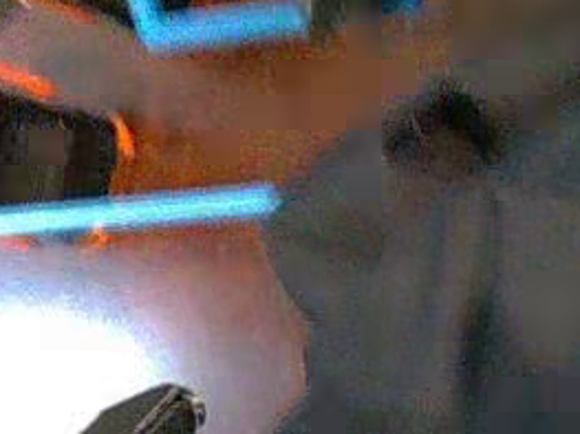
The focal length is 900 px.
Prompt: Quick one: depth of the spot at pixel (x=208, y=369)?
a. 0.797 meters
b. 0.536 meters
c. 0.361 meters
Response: c

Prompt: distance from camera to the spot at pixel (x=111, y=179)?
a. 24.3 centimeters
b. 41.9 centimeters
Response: b

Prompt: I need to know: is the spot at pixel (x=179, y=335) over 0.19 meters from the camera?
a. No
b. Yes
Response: b

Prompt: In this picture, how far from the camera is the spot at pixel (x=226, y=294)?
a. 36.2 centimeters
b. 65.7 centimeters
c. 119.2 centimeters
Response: a

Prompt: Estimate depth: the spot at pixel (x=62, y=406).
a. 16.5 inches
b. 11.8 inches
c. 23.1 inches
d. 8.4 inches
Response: a

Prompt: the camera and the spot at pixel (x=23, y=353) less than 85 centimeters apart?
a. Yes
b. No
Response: a

